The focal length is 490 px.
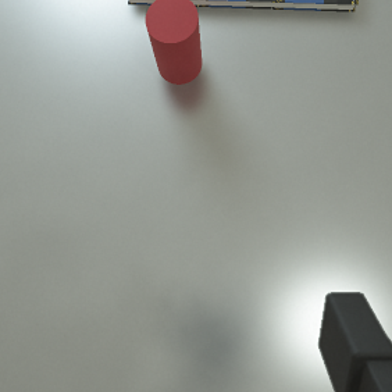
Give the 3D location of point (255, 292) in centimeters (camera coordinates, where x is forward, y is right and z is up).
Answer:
(40.7, 4.9, -8.0)

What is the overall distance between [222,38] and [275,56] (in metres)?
0.051

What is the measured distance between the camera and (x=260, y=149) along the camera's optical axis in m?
0.431

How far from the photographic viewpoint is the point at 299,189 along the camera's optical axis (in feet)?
1.385

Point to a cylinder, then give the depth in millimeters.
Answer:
[175,38], 375 millimeters

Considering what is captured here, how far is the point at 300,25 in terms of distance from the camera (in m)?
0.452

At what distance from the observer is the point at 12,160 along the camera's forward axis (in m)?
0.441

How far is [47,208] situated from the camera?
0.431 m

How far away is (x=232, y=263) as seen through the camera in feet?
1.353

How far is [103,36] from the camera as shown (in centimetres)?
46.1

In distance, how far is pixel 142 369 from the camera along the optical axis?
1.308 ft

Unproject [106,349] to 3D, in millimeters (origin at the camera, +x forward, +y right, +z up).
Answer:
(403, -75, -129)
